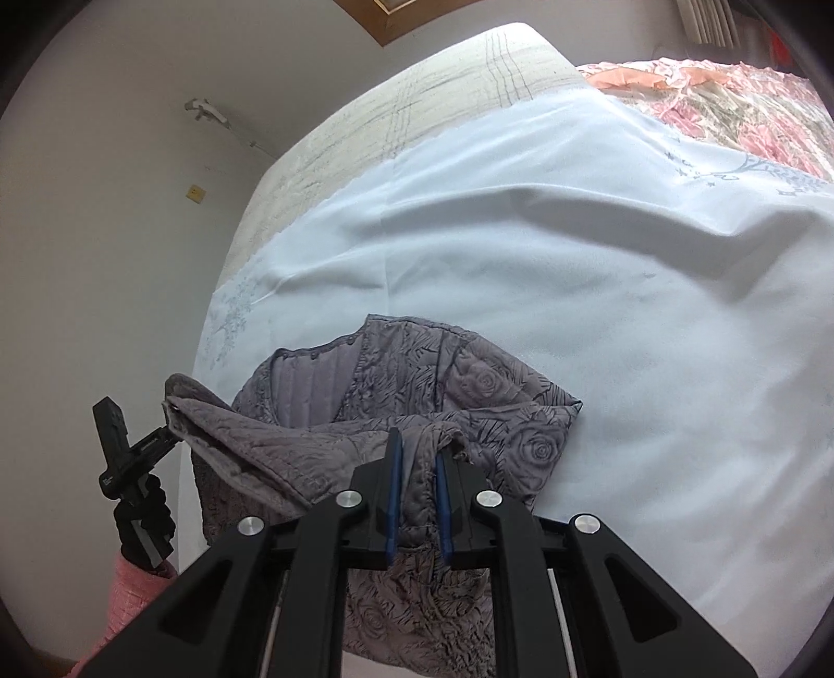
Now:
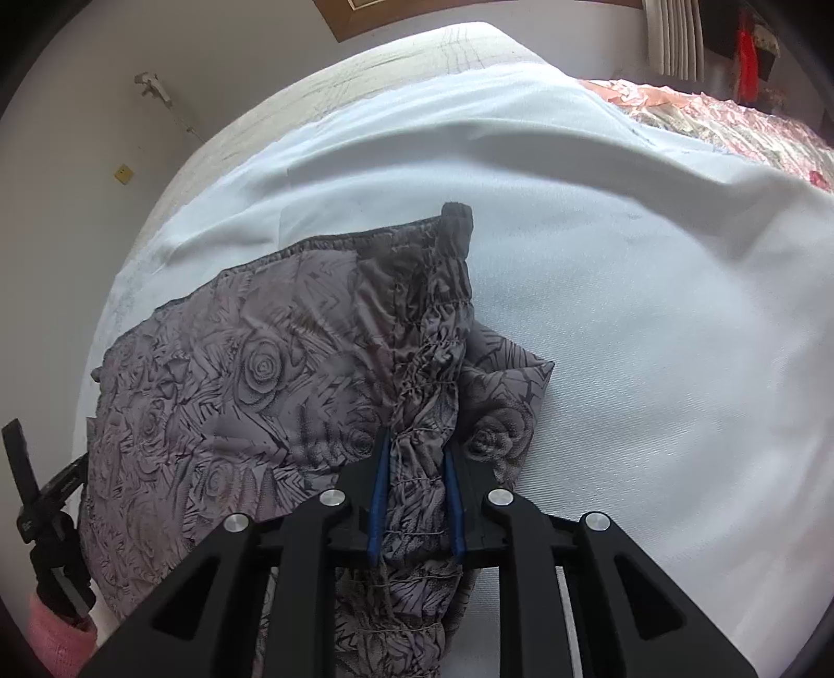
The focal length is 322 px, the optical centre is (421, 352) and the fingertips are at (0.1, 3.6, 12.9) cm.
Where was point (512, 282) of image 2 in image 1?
[558, 335]
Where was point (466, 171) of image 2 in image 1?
[526, 234]
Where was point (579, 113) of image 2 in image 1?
[616, 159]
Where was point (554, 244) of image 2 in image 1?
[588, 305]
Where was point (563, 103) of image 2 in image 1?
[603, 148]
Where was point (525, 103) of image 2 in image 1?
[571, 151]
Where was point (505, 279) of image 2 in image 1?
[553, 332]
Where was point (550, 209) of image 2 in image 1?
[586, 275]
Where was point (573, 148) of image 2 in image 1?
[608, 214]
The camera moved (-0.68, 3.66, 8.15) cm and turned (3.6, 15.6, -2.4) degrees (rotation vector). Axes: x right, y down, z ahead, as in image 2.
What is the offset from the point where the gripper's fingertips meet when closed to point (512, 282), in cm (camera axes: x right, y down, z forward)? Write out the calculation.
Match in image 1: (558, 335)
Lens distortion: small
Corrected for the turn = (558, 335) rotated by (-3.6, -15.6, 2.4) degrees = (463, 359)
Disparity in y = 359 - 282 = 77 px
Pixels from centre = 359 - 352 = 7 px
Depth = (focal length · move down - pixels from centre · move ahead) / disparity = (322 · 3.66 - 7 · 8.15) / 77 = (1178.52 - 57.05) / 77 = 1121.47 / 77 = 14.6 cm
Right of the camera ≈ 4.3 cm
Down from the camera ≈ -3.3 cm
From the fingertips = (right, down, depth) - fingertips = (4.3, -3.3, 14.6) - (0.1, 3.6, 12.9) = (4.2, -6.9, 1.7) cm
Between the fingers? no
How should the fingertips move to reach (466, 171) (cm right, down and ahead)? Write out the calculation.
Match in image 1: (526, 234)
Lens distortion: too large to triangulate
Estimated depth ≈ 17.5 cm
Right of the camera ≈ 2.8 cm
Down from the camera ≈ -11.2 cm
From the fingertips = (right, down, depth) - fingertips = (2.8, -11.2, 17.5) - (0.1, 3.6, 12.9) = (2.7, -14.8, 4.6) cm
Between the fingers? no
